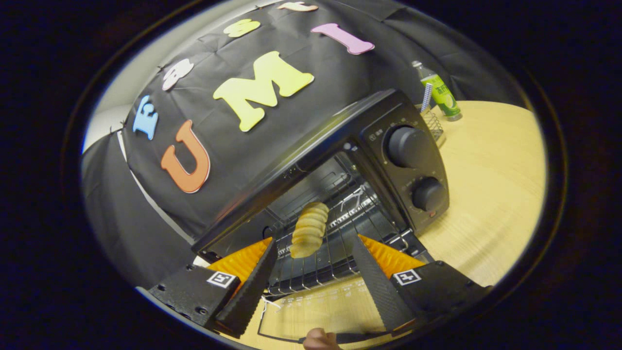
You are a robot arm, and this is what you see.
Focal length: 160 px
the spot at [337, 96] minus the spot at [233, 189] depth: -9.1 cm
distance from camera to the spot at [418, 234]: 17.3 cm
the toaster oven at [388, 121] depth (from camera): 10.0 cm
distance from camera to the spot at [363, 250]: 11.3 cm
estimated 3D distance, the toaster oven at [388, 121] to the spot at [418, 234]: 17.6 cm
